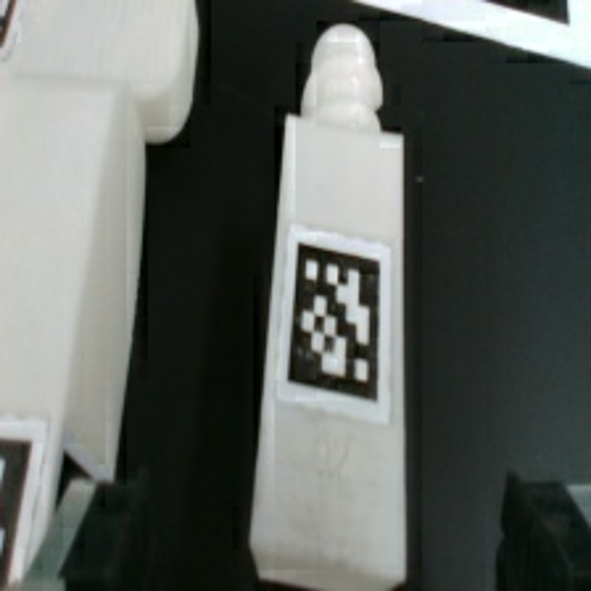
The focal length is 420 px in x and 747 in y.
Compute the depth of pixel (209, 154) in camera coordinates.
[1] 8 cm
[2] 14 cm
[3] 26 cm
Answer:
[2] 14 cm
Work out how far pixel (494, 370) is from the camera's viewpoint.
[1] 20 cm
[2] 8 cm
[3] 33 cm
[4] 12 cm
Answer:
[4] 12 cm
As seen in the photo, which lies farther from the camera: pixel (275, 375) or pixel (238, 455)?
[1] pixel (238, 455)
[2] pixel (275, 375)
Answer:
[1] pixel (238, 455)
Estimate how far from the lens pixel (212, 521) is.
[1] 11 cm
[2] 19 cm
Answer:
[1] 11 cm
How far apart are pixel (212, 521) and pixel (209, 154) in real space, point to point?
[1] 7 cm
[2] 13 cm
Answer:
[1] 7 cm
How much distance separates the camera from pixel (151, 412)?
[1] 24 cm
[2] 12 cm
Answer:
[2] 12 cm
